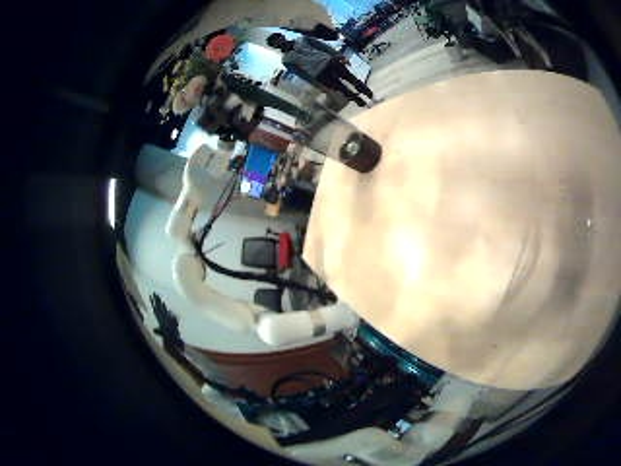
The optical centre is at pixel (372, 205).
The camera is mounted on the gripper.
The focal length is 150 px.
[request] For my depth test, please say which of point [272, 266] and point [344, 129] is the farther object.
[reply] point [272, 266]
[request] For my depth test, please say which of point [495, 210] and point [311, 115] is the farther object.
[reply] point [311, 115]
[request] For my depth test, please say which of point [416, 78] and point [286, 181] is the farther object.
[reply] point [416, 78]
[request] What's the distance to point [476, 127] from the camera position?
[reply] 0.258 meters
